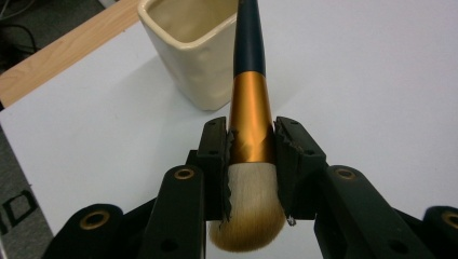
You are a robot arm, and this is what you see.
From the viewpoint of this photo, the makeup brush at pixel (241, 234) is 0.081 m away.
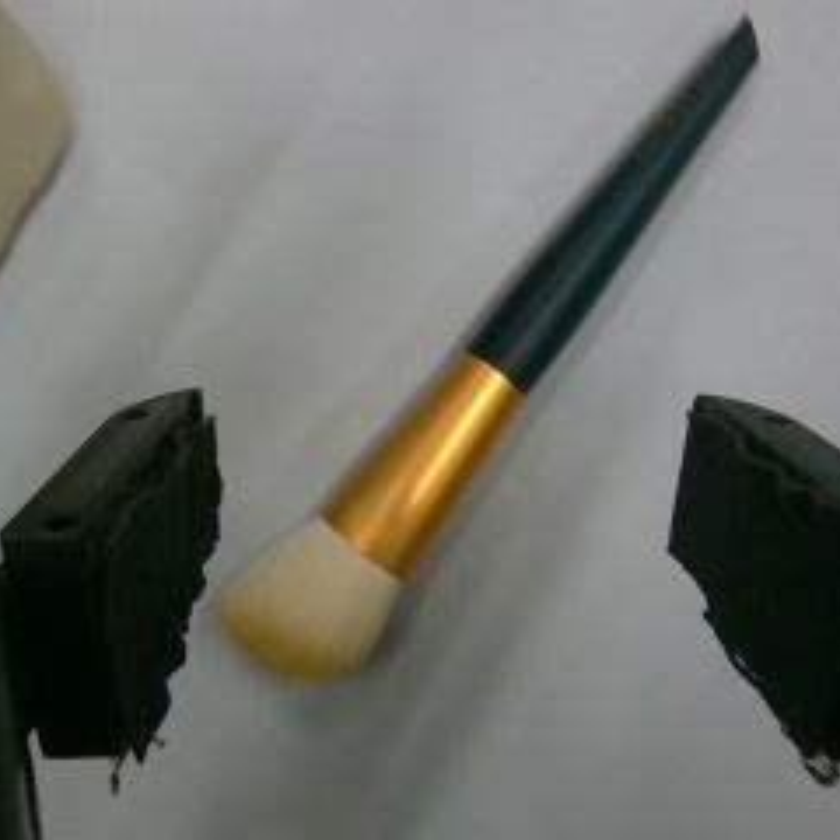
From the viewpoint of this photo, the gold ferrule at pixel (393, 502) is 0.153 m away.
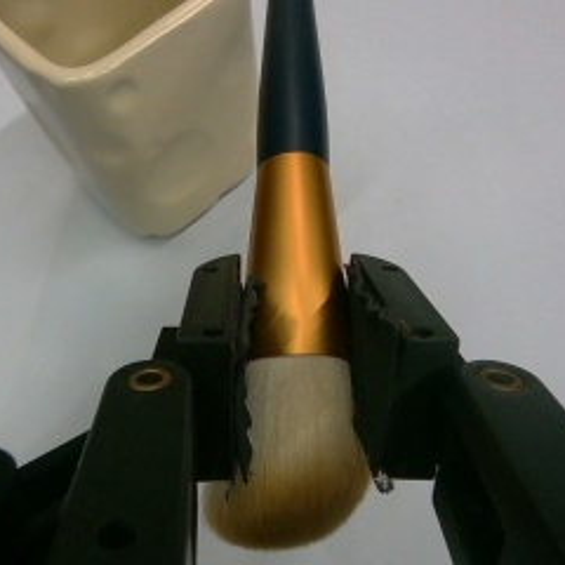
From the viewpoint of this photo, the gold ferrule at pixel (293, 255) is 0.099 m away.
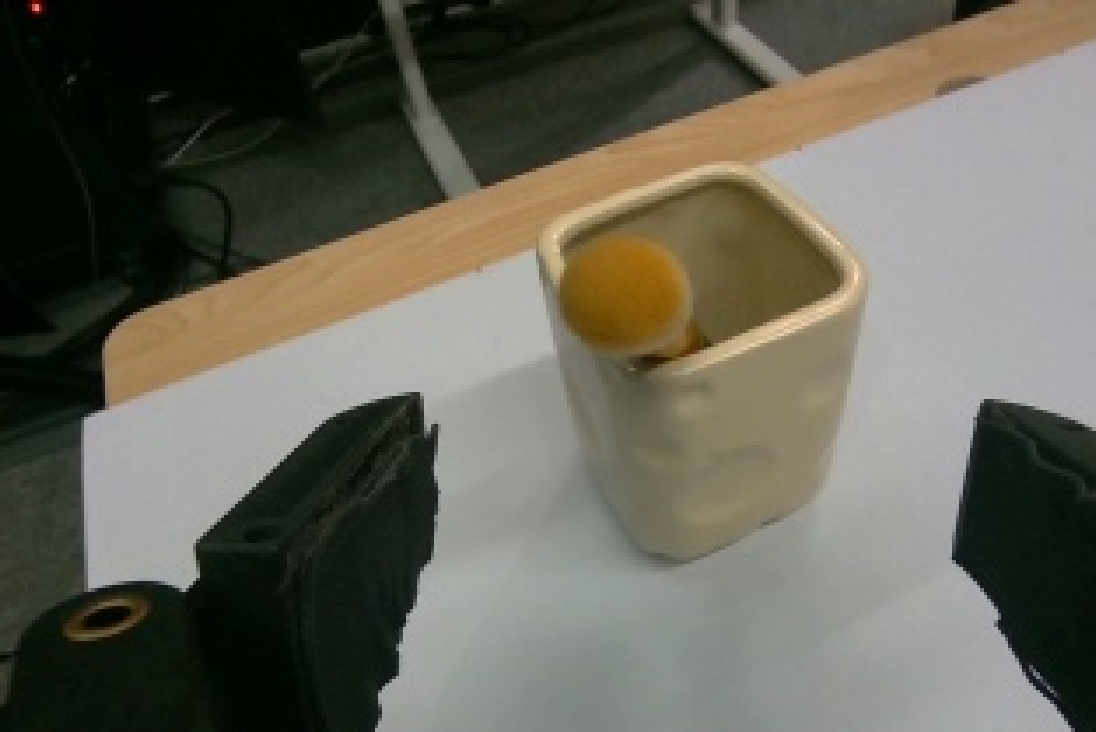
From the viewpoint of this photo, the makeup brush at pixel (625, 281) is 0.157 m away.
